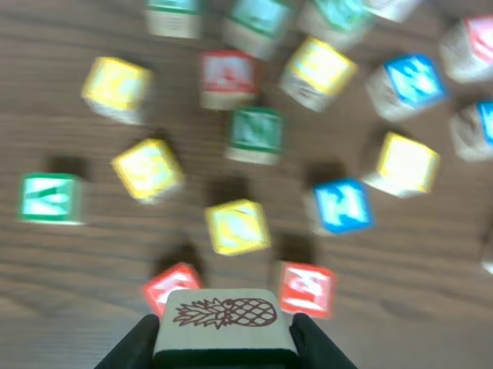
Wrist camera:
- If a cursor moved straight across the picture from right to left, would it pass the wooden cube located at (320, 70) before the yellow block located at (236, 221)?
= yes
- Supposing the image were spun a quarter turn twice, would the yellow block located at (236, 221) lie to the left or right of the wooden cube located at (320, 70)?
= right
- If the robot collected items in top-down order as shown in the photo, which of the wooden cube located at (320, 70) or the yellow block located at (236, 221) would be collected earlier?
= the wooden cube
